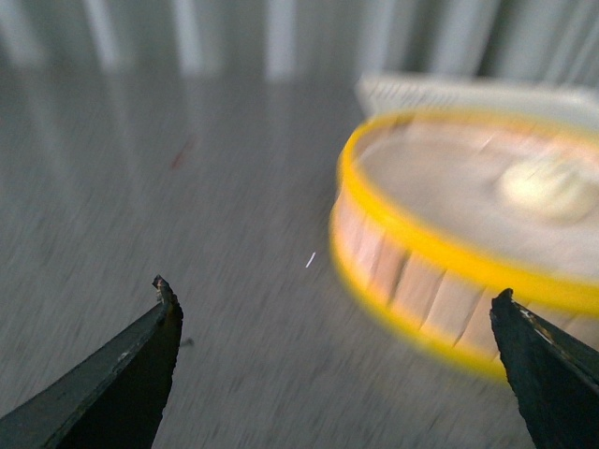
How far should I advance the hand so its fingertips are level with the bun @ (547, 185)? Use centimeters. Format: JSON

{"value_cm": 17.4}

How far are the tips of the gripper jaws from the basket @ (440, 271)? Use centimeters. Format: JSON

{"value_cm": 8.9}

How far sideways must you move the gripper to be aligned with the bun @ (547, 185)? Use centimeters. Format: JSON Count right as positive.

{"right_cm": 17.4}

